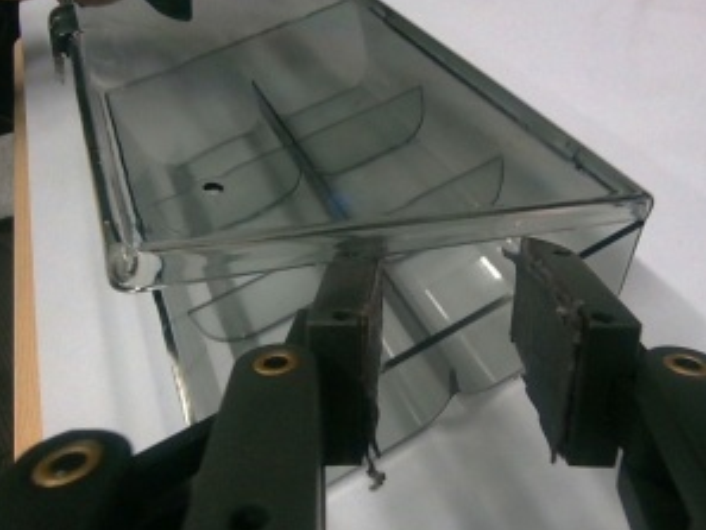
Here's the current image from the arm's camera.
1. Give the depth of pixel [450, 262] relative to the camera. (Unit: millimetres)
approximately 186 mm
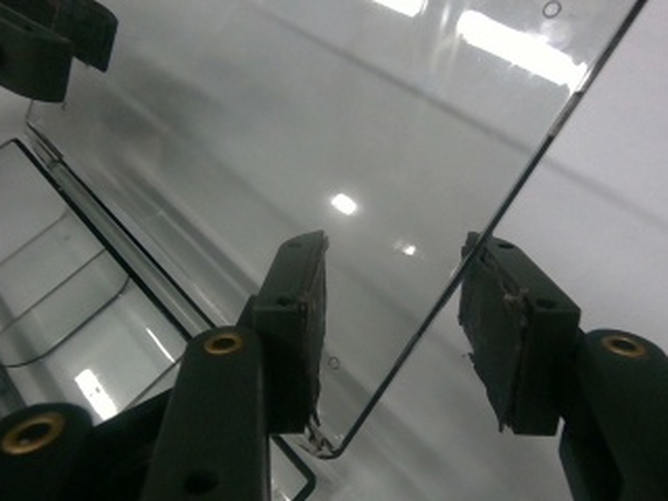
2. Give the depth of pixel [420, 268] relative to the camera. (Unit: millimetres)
approximately 177 mm
